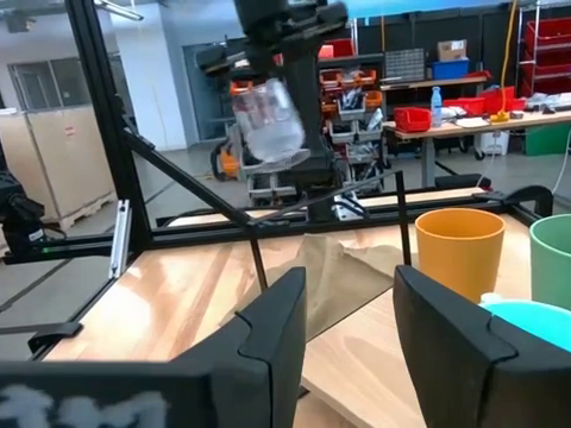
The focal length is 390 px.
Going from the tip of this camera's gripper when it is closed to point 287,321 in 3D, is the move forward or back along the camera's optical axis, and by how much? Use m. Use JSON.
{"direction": "back", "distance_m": 0.036}

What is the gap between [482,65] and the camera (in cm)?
370.8

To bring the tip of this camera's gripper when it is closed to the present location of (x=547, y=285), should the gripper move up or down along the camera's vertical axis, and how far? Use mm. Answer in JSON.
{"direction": "down", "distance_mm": 27}

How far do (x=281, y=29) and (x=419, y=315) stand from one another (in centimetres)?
42.6

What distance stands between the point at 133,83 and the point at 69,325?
5.167m

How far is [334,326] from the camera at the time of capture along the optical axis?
37.7 cm

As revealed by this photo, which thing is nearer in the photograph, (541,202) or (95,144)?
(541,202)

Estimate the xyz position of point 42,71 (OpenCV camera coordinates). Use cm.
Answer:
(-250.0, -146.6, 414.3)

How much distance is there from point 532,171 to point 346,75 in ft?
7.211

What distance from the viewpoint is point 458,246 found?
306 mm

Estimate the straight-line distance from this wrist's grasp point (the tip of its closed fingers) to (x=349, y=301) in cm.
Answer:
37.0

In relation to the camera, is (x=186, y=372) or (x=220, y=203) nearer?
(x=186, y=372)

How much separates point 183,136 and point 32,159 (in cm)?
211.8

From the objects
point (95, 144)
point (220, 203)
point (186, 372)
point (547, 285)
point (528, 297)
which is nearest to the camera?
point (186, 372)

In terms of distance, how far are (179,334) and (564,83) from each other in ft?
13.999

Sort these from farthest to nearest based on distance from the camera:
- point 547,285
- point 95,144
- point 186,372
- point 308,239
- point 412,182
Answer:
point 95,144, point 412,182, point 308,239, point 547,285, point 186,372

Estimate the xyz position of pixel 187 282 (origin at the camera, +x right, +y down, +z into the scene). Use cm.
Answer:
(-14.9, 10.5, 60.2)

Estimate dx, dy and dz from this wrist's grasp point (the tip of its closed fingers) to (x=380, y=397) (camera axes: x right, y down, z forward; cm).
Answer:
(5.3, 12.0, 17.7)

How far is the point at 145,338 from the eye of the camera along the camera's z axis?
479 mm

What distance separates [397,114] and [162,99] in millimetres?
3798

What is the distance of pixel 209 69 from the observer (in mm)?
478

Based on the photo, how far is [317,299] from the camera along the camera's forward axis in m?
0.469

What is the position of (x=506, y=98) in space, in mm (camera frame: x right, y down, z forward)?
(1310, -688, 2196)

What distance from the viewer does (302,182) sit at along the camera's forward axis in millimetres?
699

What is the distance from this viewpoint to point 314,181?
0.695 m

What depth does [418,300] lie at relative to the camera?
83 mm

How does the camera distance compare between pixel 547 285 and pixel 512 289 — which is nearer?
pixel 547 285
